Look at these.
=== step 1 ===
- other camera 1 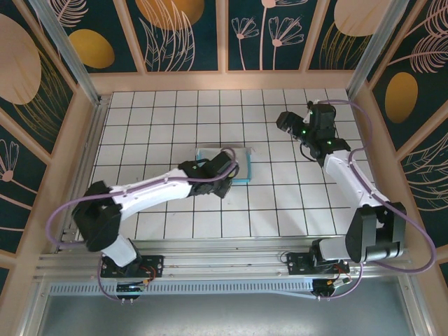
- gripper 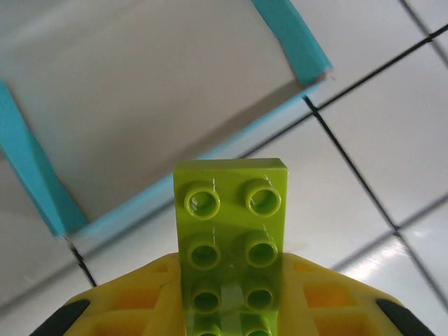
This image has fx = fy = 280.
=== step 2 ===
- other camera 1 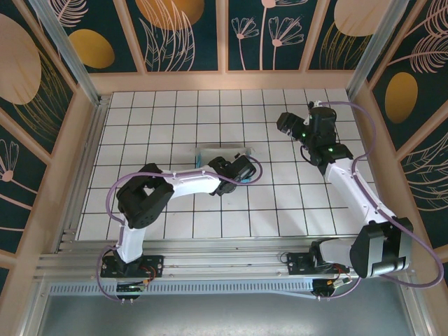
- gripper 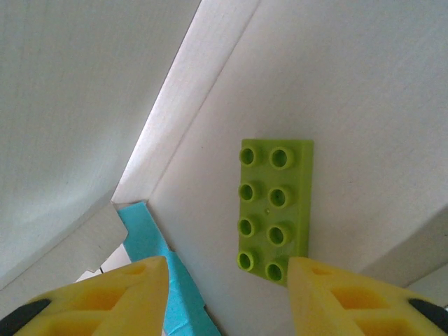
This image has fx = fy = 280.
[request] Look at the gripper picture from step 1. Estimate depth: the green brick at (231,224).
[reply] The green brick at (231,224) appears at a camera distance of 7.6 centimetres.
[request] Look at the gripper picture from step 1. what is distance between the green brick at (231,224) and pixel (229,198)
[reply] The Euclidean distance from the green brick at (231,224) to pixel (229,198) measures 0.7 centimetres.
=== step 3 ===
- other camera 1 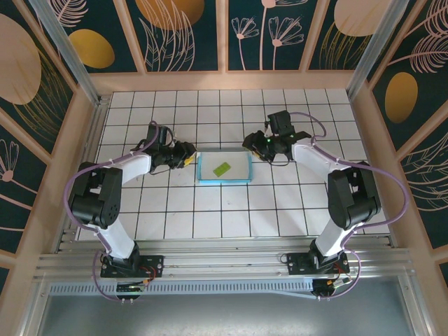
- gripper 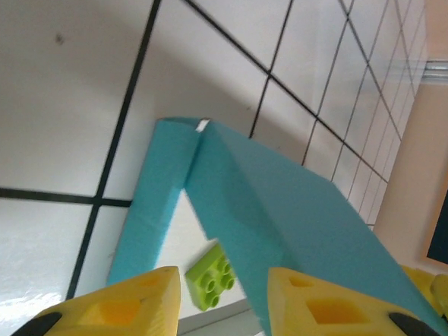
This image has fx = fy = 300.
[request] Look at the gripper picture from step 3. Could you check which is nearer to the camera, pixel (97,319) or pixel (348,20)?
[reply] In the comparison between pixel (97,319) and pixel (348,20), the closer to the camera is pixel (97,319).
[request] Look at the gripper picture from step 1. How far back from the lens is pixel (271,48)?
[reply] Pixel (271,48) has a depth from the camera of 20.2 centimetres.
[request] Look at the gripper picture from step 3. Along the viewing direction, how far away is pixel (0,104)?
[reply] Seen from the camera, pixel (0,104) lies at a depth of 9.4 centimetres.
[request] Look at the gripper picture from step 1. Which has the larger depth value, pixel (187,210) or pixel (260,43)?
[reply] Of pixel (187,210) and pixel (260,43), the one sitting further away is pixel (260,43).
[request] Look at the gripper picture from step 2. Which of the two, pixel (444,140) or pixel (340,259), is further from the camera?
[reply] Of the pair pixel (444,140) and pixel (340,259), the one farther out is pixel (340,259).
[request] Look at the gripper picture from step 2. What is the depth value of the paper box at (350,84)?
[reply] The paper box at (350,84) is at a depth of 10.6 centimetres.
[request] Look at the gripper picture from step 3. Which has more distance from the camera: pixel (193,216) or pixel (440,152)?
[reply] Depth comparison of pixel (440,152) and pixel (193,216): the farther is pixel (440,152).
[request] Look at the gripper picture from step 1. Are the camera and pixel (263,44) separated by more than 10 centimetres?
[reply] Yes
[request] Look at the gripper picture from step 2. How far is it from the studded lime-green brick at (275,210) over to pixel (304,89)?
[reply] The distance of the studded lime-green brick at (275,210) from pixel (304,89) is about 5.4 centimetres.
